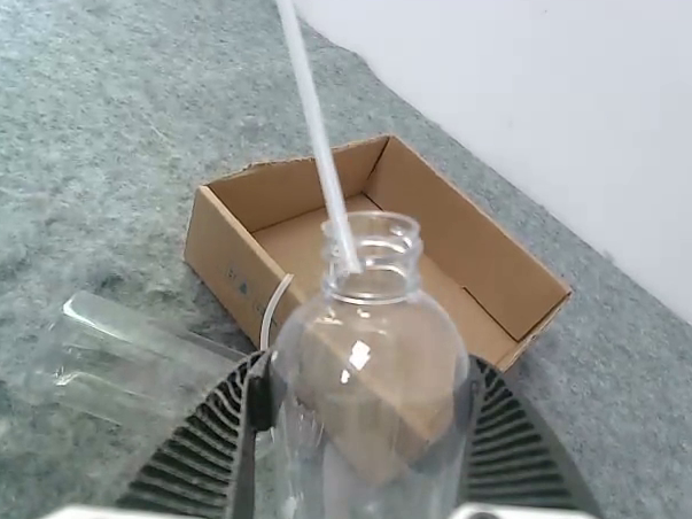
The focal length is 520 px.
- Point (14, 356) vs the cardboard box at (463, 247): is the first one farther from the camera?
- no
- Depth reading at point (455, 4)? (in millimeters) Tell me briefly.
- Approximately 440 mm.
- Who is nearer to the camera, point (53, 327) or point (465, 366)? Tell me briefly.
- Point (465, 366), it seems.
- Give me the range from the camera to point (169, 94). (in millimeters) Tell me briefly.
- Approximately 367 mm.
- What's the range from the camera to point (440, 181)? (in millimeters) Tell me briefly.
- 328 mm or so.
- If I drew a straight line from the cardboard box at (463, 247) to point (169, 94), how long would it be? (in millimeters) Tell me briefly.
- Best guess: 229 mm.
